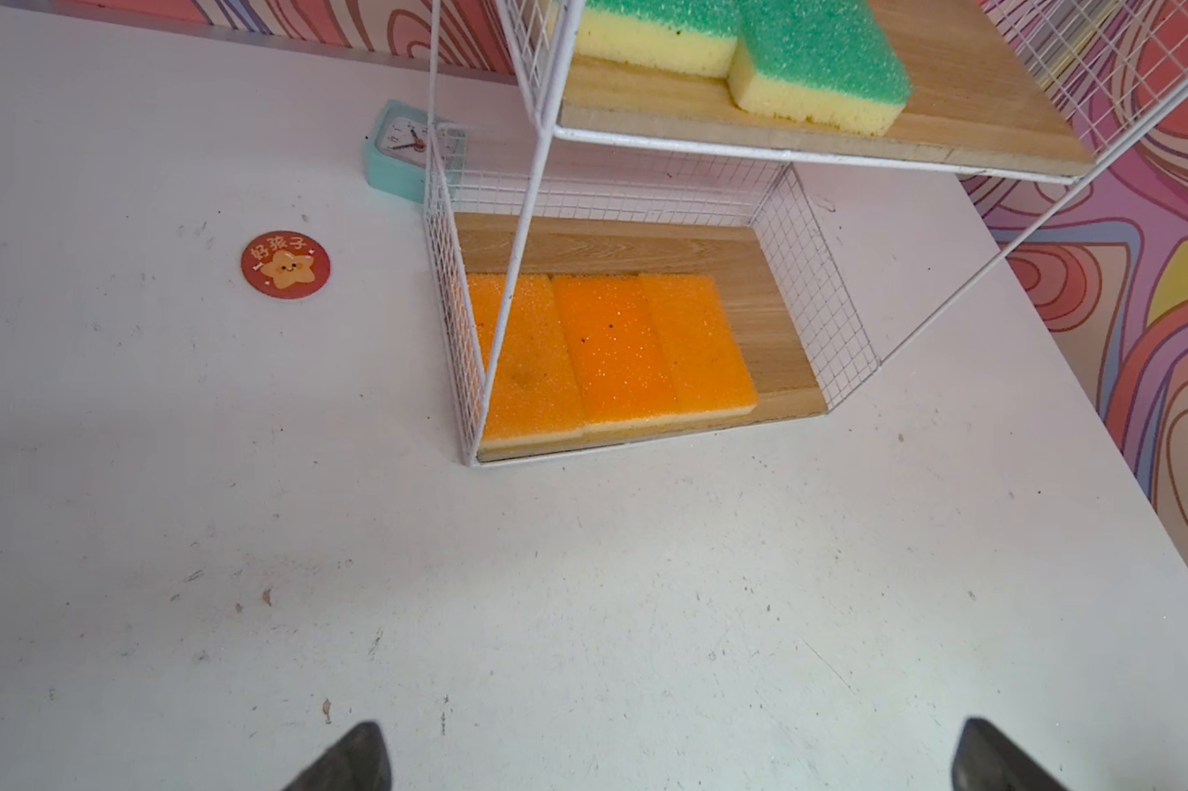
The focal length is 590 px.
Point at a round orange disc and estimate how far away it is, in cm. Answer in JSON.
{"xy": [285, 259], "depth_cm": 38.8}
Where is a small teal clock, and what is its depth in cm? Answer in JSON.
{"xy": [397, 149], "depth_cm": 43.6}
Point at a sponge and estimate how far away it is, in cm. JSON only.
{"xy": [815, 68], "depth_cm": 21.0}
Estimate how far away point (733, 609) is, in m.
0.406
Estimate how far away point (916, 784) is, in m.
0.400
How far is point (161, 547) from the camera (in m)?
0.302
